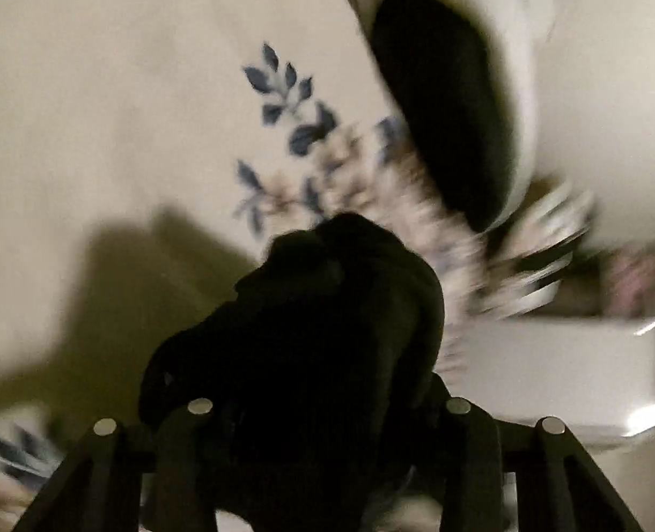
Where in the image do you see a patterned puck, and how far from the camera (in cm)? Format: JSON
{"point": null, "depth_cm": null}
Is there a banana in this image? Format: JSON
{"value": false}
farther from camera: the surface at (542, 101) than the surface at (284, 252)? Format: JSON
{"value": true}
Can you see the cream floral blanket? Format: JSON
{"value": true}
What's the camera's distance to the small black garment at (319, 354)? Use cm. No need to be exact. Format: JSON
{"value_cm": 9}
